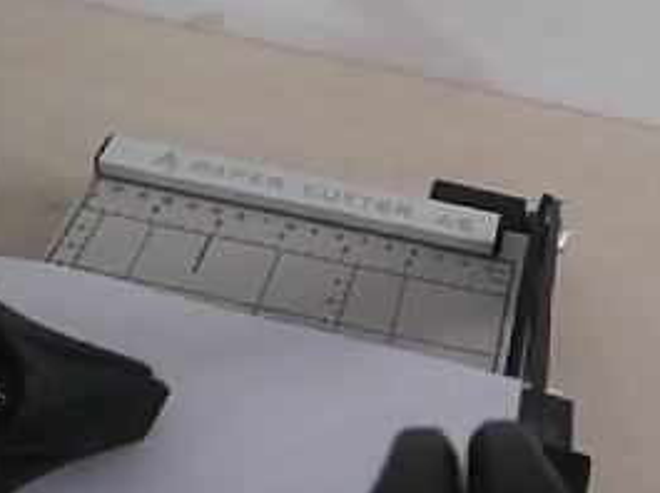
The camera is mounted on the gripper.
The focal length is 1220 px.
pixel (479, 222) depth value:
48 cm.
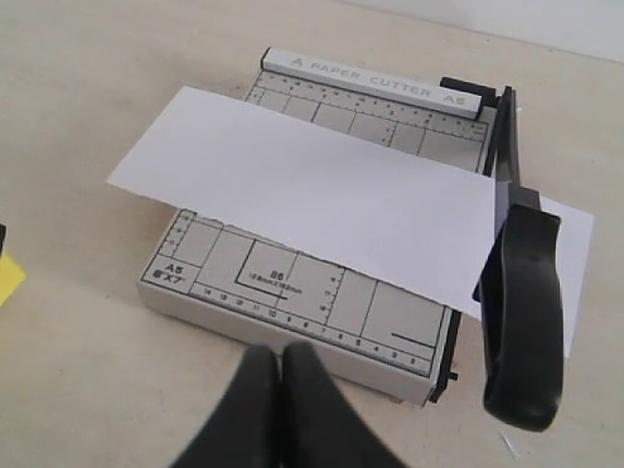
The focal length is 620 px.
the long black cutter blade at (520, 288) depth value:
21 cm.
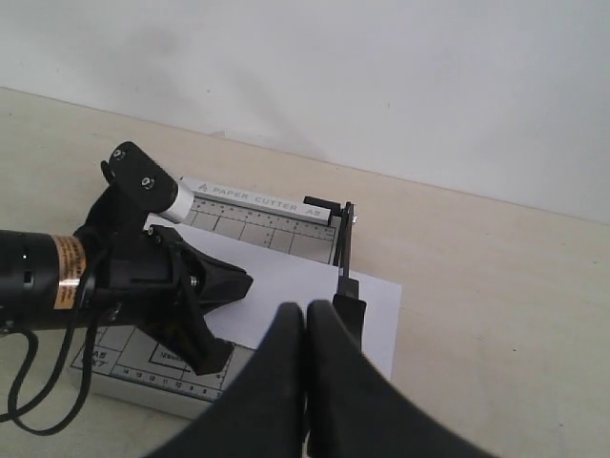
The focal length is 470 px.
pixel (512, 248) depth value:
54 cm.
